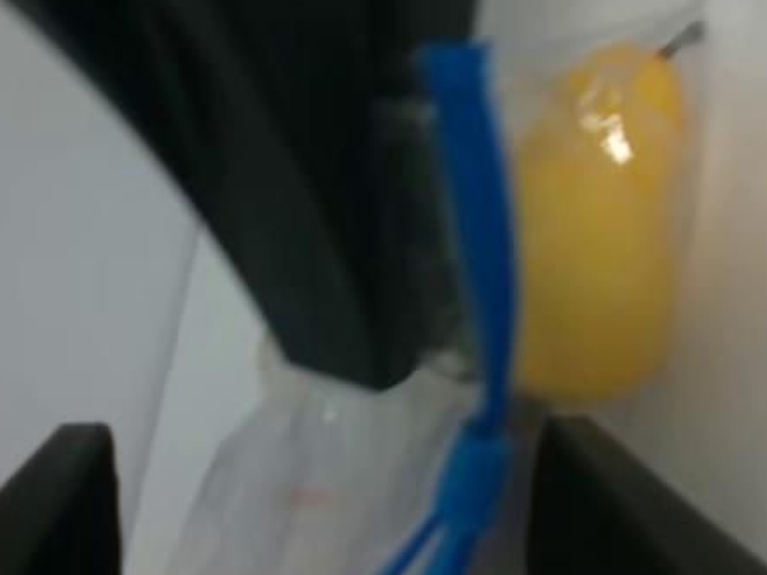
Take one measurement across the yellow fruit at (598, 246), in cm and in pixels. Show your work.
True size ~ 7.4 cm
Opposite edges: (598, 53), (598, 399)
Size in the image = 399 - 53 = 346 px
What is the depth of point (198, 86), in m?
0.119
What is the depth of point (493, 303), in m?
0.115
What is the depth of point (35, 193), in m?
0.467
